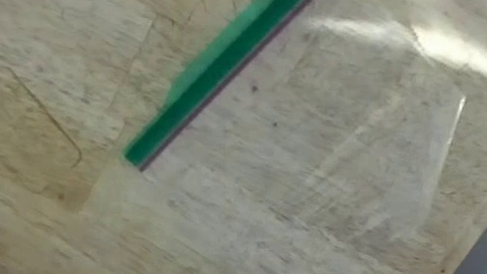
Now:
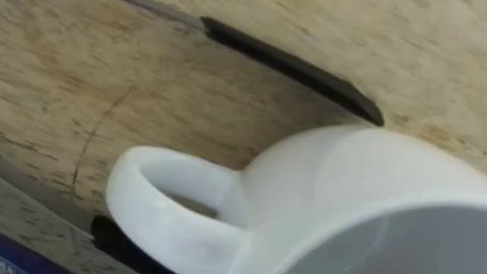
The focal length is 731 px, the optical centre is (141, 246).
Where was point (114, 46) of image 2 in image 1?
out of view
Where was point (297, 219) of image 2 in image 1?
out of view
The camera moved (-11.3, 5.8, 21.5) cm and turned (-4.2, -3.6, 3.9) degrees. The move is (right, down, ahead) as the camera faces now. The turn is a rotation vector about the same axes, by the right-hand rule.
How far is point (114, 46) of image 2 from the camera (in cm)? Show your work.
Same point in image 1: out of view, so can't triangulate
Depth by eye ~ 25.0 cm
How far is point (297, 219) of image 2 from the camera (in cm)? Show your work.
Same point in image 1: out of view, so can't triangulate
Depth by eye ~ 17.5 cm
